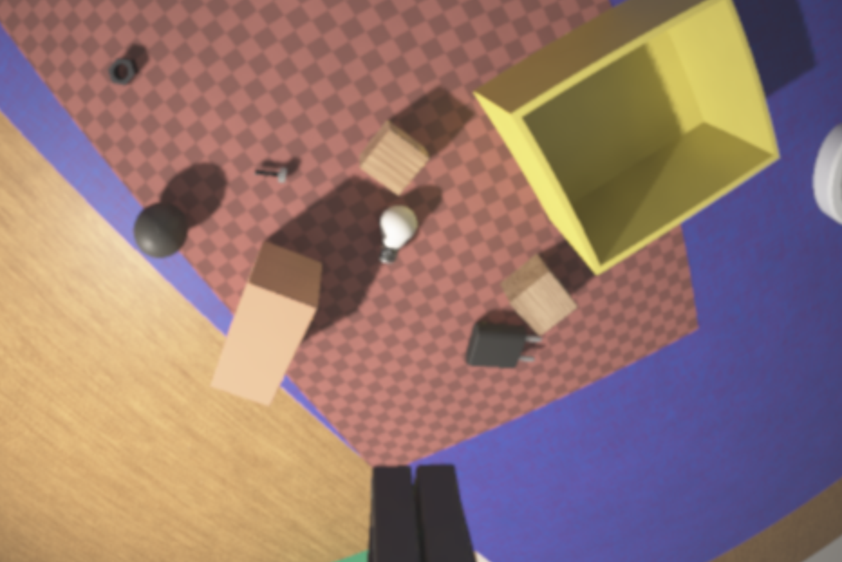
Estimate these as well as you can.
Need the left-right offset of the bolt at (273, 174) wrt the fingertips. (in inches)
Left by 2.4 inches

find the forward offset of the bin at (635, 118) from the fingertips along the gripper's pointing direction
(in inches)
9.5 inches

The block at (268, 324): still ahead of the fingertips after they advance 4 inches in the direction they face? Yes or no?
Yes

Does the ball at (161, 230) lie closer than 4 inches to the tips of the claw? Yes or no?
No

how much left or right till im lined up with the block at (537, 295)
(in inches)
Right by 4.4 inches

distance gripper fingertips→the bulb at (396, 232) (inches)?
8.9 inches

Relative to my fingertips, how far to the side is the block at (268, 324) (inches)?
Left by 2.5 inches

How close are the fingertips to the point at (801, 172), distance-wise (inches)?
17.0 inches

